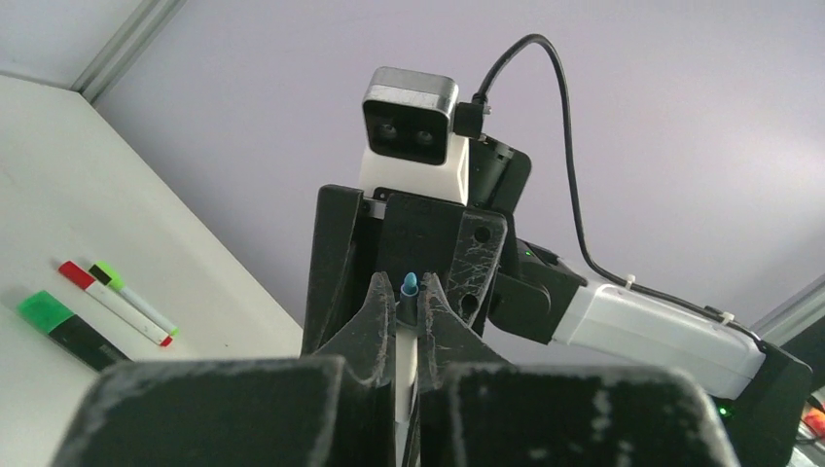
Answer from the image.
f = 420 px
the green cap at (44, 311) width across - 3.2 centimeters
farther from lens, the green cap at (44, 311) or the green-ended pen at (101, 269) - The green-ended pen
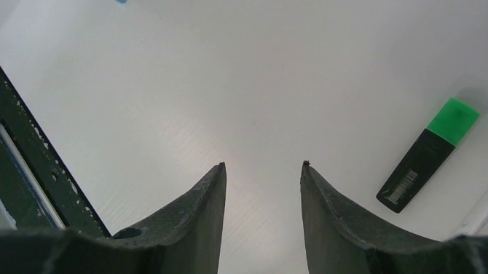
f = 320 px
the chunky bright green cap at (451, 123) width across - 2.6 centimeters
